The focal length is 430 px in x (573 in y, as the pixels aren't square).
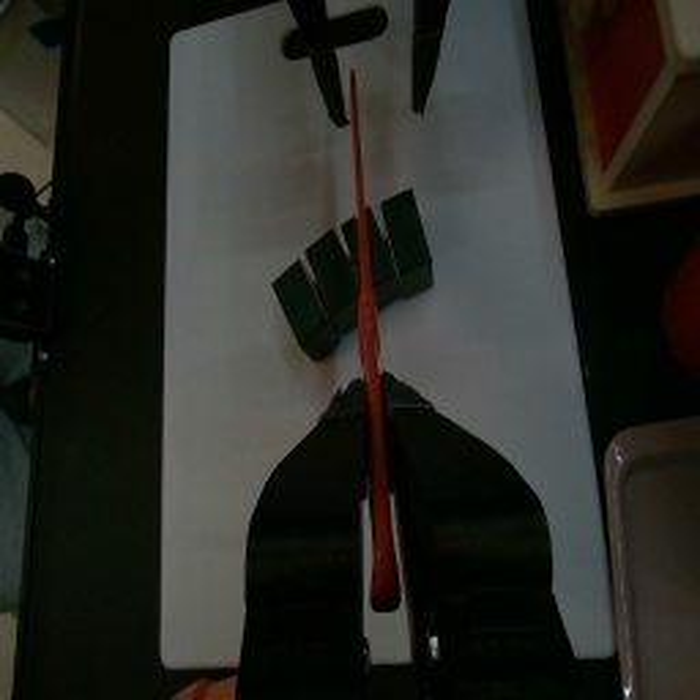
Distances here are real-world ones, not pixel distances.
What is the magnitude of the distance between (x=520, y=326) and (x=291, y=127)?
0.628ft

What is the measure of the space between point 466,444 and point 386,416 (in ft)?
0.08

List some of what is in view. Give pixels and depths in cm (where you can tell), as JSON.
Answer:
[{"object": "roll", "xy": [351, 274], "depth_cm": 24.3}, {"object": "blade", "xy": [359, 206]}]

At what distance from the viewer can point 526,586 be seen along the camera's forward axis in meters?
0.07

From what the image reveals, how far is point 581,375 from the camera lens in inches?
9.72

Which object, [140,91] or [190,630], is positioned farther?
[140,91]

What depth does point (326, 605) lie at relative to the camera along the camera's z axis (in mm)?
71

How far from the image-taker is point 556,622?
69 mm

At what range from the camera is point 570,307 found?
0.25 metres

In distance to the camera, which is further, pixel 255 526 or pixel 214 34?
pixel 214 34

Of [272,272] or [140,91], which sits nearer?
[272,272]

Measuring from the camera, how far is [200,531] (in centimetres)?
27.3

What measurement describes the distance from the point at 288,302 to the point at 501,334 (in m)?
0.13

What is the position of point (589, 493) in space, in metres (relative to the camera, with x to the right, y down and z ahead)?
(0.131, 0.059, 0.236)

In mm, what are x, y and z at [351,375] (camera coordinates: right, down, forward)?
(-1, 12, 271)

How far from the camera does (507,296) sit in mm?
261

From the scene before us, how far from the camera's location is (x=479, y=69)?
29.0cm

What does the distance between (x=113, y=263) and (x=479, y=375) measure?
273 millimetres
